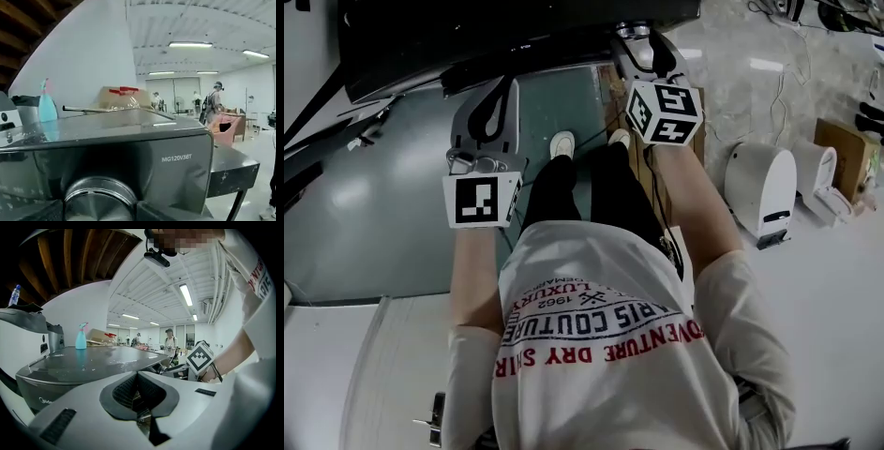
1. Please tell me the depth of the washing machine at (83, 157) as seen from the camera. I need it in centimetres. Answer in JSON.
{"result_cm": 8.9}
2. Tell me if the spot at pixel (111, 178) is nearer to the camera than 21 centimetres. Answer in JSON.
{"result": true}
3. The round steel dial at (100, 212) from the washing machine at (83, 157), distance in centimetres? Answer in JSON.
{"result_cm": 4.5}
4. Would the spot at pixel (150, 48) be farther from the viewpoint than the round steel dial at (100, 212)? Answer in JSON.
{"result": true}
